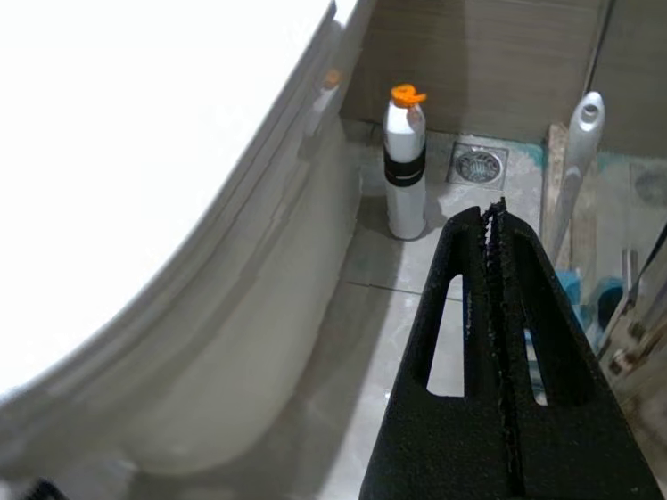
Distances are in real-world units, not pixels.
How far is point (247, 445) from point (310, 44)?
1.669ft

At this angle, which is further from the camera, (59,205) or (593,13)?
(593,13)

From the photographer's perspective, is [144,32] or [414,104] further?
[414,104]

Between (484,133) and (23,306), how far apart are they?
85.1 cm

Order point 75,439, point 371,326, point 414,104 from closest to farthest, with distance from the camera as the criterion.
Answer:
1. point 75,439
2. point 414,104
3. point 371,326

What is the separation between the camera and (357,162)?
105.2 cm

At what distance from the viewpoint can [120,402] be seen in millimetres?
435

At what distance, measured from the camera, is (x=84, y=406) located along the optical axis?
1.314ft

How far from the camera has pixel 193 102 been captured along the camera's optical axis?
47.9 cm

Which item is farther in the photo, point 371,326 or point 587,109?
point 371,326

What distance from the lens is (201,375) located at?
2.049 ft

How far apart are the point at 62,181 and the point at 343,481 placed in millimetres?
487

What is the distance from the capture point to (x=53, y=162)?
0.45 metres

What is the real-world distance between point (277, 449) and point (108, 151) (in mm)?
463

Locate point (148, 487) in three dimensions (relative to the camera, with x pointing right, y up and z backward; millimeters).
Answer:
(-228, -299, -763)

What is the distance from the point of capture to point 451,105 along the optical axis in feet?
3.35

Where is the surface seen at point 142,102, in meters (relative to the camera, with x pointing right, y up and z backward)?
(-0.148, 0.117, -0.485)

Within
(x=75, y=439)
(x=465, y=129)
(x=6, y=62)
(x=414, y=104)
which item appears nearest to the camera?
(x=75, y=439)

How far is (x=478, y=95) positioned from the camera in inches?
38.86

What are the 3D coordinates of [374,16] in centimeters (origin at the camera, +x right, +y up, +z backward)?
(7.0, 37.6, -92.6)

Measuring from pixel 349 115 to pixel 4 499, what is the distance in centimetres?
78.5

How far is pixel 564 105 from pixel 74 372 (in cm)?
85.8

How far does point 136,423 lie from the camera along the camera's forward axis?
1.577 feet
